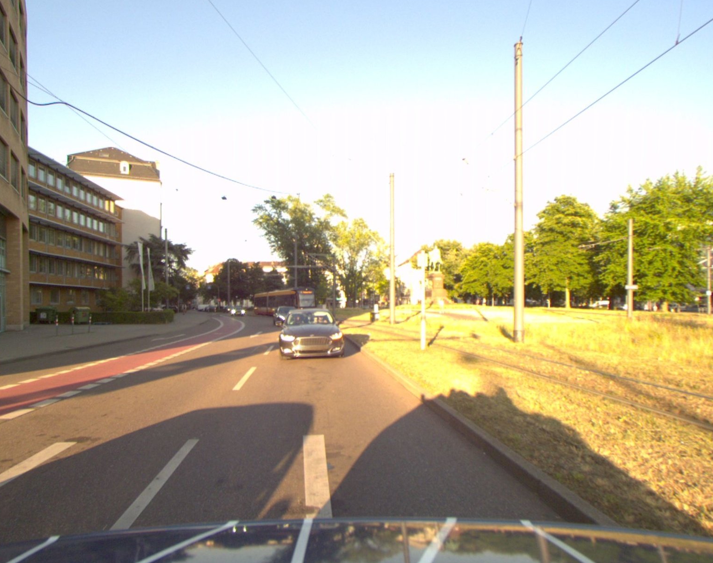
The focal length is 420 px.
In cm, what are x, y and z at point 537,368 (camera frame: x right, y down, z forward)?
(450, 225, 1132)

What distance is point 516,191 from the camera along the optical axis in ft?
55.4

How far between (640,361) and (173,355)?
46.7ft

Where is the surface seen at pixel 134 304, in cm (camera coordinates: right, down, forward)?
(-2307, 234, 4108)

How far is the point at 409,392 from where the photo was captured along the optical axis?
7.34 metres

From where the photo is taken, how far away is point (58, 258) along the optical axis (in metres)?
41.7

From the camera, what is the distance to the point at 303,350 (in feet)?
36.3

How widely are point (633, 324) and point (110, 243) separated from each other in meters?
55.7

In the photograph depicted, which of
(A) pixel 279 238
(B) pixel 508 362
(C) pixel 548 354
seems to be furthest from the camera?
(A) pixel 279 238

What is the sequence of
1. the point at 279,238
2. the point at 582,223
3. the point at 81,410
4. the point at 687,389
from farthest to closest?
the point at 279,238, the point at 582,223, the point at 687,389, the point at 81,410

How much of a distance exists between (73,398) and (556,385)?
958 centimetres

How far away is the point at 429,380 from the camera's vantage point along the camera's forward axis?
8805mm

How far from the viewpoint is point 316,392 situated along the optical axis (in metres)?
7.92

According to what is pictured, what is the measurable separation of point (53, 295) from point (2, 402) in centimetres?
4430

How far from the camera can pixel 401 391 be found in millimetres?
7890

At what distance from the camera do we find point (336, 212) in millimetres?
72636

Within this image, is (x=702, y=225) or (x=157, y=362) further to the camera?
(x=702, y=225)

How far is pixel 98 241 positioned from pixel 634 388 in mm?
56978

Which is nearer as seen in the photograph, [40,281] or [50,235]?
[40,281]

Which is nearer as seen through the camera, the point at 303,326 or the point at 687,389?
the point at 687,389

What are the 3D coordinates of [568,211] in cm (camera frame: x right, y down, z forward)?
(2778, -921, 6143)

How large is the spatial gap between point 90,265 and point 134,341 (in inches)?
1373

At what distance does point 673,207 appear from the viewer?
51.8 m
